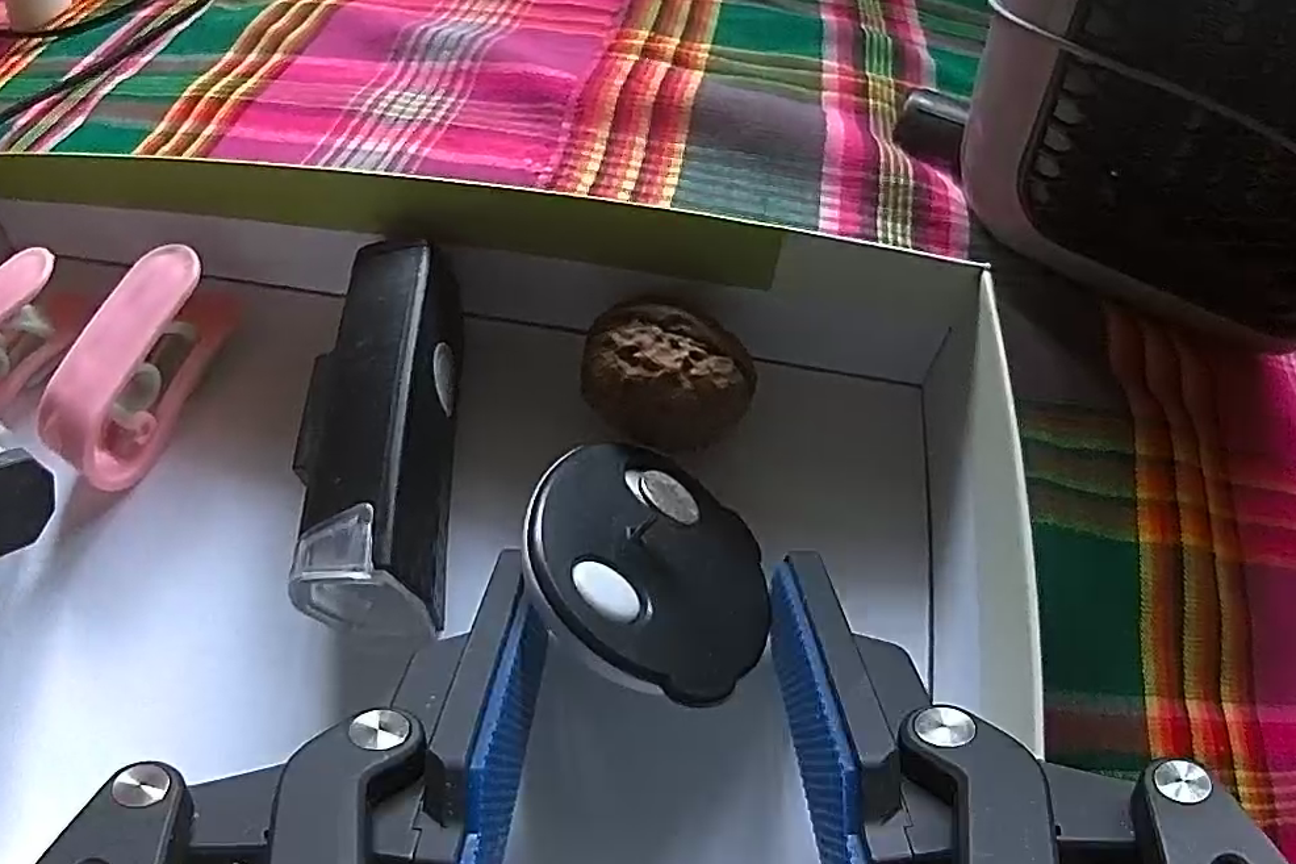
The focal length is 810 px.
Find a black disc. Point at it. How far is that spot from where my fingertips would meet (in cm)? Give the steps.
Where the fingertips would meet: pixel (657, 594), depth ≈ 12.9 cm
Black disc: pixel (690, 555), depth ≈ 11.5 cm
Ahead = object depth - fingertip depth = 11.5 - 12.9 = -1.4 cm
Right of the fingertips ≈ 0.5 cm
Down from the fingertips ≈ -1.0 cm
Total distance = √(ahead² + right² + down²) = √((-1.4)² + 0.5² + (-1.0)²) = 1.8 cm
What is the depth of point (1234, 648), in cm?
12.7
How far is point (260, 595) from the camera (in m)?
0.124
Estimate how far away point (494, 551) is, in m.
0.133
